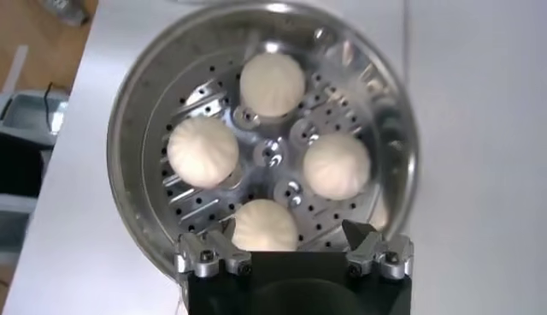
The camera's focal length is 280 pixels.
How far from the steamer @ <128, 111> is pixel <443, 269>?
503 mm

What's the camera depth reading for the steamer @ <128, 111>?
270 mm

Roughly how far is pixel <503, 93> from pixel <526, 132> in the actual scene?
83 mm

